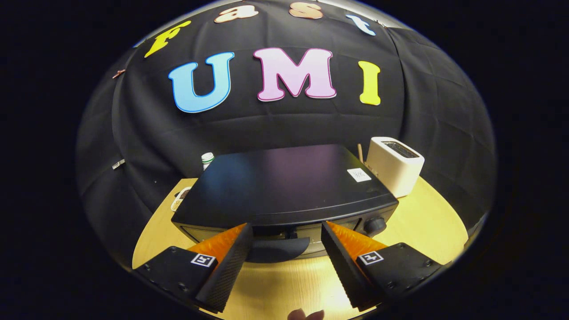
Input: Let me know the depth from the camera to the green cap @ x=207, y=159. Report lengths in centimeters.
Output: The depth is 33.6 cm.
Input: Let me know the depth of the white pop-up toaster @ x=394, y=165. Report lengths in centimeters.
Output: The depth is 35.8 cm.
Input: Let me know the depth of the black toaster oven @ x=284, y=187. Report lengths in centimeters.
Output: The depth is 20.7 cm.
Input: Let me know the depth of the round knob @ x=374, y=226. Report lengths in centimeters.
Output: The depth is 16.6 cm.
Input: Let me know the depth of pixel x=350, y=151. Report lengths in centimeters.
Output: The depth is 78.2 cm.
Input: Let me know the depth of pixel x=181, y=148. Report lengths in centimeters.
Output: The depth is 60.0 cm.
